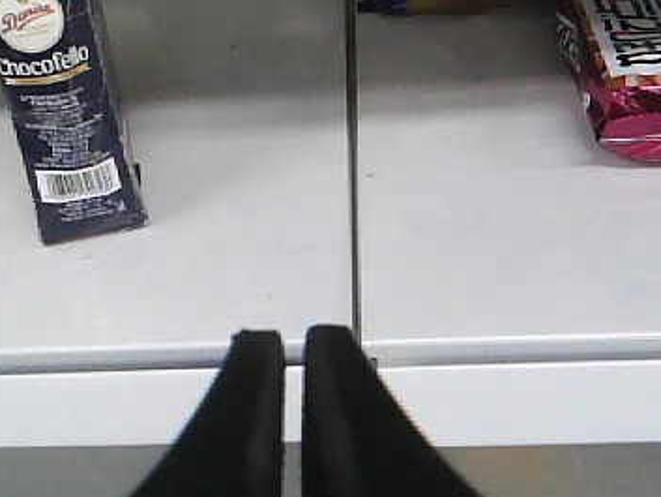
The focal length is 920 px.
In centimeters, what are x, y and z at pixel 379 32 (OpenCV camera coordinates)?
(2.6, -11.6, 49.0)

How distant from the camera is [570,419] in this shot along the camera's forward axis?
0.31m

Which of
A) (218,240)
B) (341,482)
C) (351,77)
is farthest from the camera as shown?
(351,77)

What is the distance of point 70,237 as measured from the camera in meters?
0.36

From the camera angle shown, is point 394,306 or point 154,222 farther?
point 154,222

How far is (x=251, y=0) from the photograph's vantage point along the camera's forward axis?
53.7 centimetres

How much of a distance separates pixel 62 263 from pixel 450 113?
0.603ft

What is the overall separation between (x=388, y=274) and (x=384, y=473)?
0.25m

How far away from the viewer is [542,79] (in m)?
0.44

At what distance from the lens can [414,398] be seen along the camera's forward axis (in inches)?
12.14

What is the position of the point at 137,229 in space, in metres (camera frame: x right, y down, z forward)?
(-0.079, -0.008, 0.374)

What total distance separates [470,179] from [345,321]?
0.09 metres

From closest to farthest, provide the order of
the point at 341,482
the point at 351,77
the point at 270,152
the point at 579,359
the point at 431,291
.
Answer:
the point at 341,482, the point at 579,359, the point at 431,291, the point at 270,152, the point at 351,77

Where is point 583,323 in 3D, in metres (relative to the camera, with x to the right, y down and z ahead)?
(0.082, 0.024, 0.310)

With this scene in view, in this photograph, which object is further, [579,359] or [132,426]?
[132,426]

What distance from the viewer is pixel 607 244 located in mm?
341

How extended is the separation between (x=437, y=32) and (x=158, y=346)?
24.8 centimetres

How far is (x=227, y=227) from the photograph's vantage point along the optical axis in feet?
1.22

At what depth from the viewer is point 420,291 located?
328 millimetres

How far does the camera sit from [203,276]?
1.150 feet

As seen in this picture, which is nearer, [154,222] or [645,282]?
[645,282]

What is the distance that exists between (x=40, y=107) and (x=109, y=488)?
1.255 feet

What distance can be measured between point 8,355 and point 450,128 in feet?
0.68
